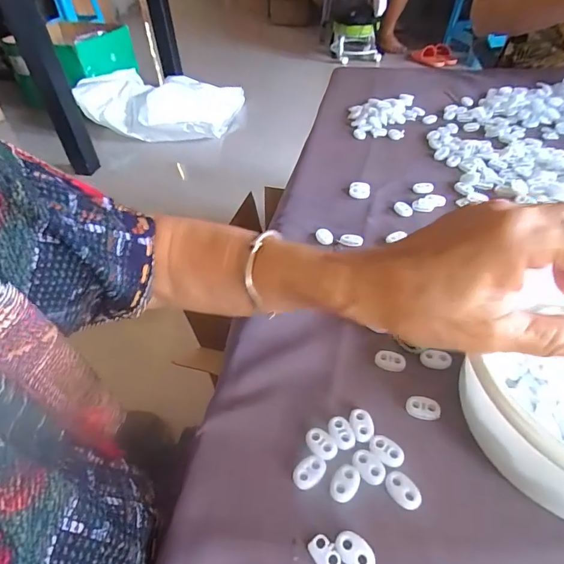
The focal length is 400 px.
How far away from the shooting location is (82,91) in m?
1.666

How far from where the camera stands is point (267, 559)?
0.740 ft

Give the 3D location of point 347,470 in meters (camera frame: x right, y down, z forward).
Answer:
(0.041, 0.118, 0.252)

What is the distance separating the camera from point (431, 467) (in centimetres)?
25.6

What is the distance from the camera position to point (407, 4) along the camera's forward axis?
2.004 metres

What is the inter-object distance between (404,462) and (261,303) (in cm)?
13.5

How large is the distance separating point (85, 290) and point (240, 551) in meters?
0.178

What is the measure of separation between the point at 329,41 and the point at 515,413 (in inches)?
97.24

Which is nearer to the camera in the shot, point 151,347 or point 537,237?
point 537,237

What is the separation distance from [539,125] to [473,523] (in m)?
0.534

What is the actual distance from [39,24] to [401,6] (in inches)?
67.68

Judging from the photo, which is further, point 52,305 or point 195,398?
point 195,398

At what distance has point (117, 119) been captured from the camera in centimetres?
168.4

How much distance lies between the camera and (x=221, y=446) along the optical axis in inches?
10.68

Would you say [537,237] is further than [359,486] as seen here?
No

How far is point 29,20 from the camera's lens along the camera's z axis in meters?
1.172

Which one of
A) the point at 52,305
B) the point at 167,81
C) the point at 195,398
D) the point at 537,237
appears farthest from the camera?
the point at 167,81

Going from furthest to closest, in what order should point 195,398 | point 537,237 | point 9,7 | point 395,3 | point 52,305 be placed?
point 395,3 > point 9,7 > point 195,398 > point 52,305 > point 537,237

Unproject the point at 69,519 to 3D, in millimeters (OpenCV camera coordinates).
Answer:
(-101, 113, 193)

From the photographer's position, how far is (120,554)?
214 mm

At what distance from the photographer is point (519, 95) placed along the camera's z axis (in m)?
0.608

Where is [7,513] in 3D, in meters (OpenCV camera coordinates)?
(-0.116, 0.098, 0.171)

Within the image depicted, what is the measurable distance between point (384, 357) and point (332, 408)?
0.190ft
